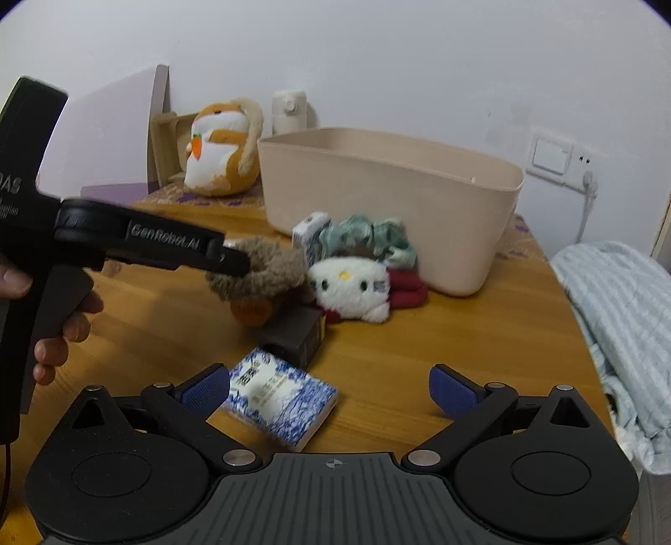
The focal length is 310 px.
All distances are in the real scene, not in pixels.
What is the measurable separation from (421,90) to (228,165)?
357 millimetres

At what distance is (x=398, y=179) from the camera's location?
0.24 m

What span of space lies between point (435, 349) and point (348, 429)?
99mm

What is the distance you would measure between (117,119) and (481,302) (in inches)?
34.19

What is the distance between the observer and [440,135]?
0.49 m

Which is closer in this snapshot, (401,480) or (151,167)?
(401,480)

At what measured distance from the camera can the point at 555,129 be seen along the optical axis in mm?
405

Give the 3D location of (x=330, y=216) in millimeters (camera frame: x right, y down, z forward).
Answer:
(-3, -80, 311)

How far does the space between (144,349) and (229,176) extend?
325 mm

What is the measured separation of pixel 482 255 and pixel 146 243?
0.25m

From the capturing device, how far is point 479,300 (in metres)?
0.29

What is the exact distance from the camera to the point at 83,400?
0.216 feet

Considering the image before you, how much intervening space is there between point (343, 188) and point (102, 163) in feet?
2.49

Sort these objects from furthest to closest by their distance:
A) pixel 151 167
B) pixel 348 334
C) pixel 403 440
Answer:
1. pixel 151 167
2. pixel 348 334
3. pixel 403 440

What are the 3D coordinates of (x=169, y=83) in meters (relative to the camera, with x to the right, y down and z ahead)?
(-0.393, -0.507, 0.548)

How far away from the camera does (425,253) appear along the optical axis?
0.27m

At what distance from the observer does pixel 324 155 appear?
0.886ft

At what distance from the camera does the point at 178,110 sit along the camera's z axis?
586mm

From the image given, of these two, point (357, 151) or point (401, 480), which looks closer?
point (401, 480)

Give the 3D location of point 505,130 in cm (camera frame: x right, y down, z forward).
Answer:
(30.8, -29.5, 44.4)

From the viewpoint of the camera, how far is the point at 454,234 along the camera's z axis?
0.25 meters

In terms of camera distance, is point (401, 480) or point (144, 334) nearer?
point (401, 480)

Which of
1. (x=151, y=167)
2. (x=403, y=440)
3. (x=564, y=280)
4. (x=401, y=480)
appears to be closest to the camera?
(x=401, y=480)
